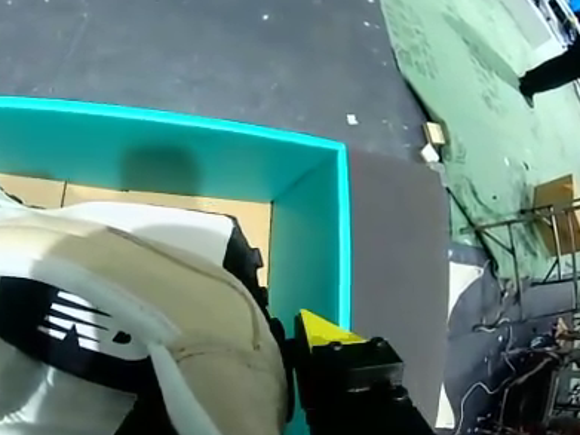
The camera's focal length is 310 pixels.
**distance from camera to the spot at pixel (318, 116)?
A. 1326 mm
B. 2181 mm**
A

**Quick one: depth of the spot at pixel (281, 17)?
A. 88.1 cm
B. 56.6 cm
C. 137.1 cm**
C

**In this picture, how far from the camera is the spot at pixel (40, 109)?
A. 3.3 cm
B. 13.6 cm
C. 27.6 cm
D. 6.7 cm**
B

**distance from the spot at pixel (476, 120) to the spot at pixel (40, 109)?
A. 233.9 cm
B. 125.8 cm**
A

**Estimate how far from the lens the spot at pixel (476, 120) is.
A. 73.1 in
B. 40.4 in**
A

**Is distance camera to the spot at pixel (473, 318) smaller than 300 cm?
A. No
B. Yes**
B

